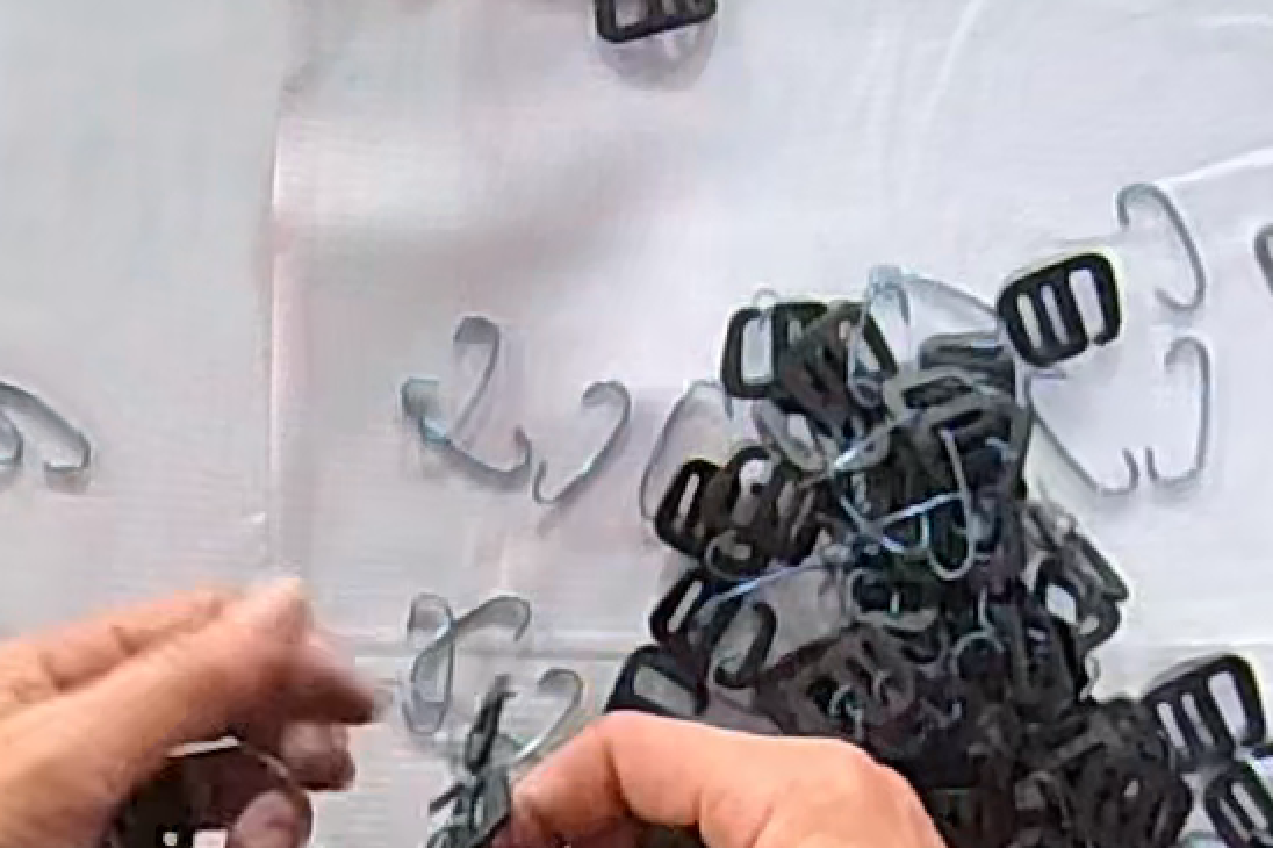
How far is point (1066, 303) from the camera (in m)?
0.432
